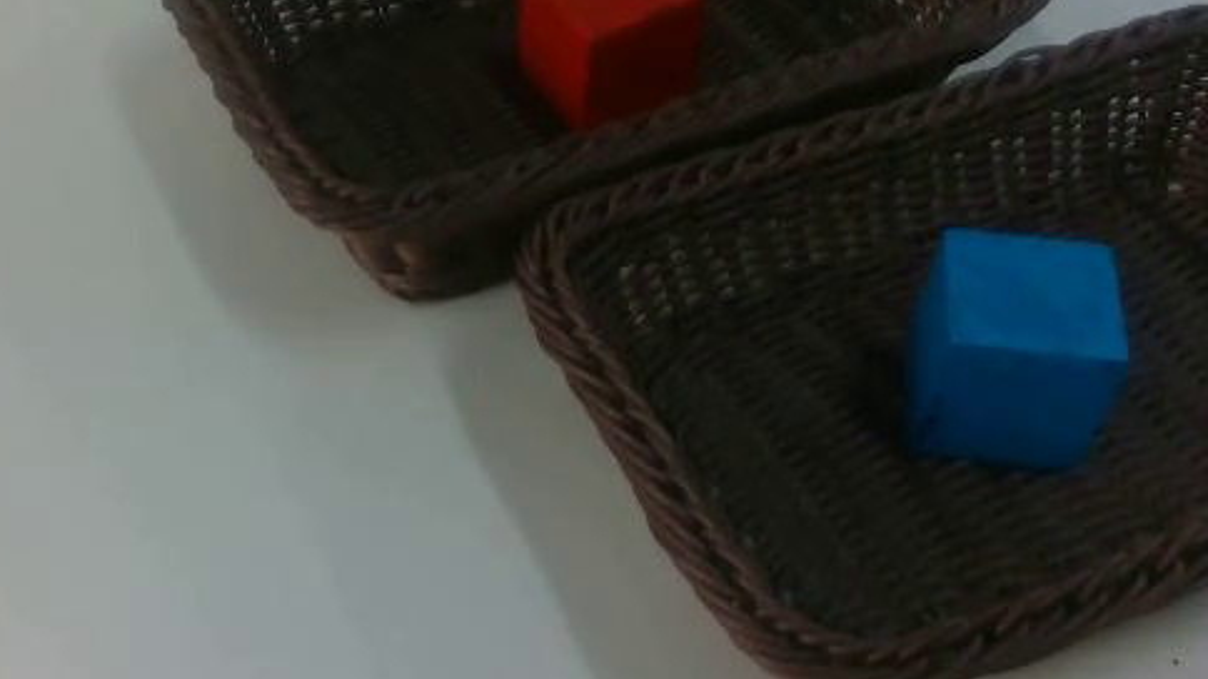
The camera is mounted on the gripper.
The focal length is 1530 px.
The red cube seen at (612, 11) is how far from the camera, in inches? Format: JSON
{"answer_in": 21.2}
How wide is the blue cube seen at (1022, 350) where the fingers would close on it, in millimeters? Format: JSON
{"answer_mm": 62}
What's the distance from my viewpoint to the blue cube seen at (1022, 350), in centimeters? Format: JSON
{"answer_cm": 43.6}
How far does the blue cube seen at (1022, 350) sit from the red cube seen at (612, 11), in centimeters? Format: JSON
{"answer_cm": 19.1}
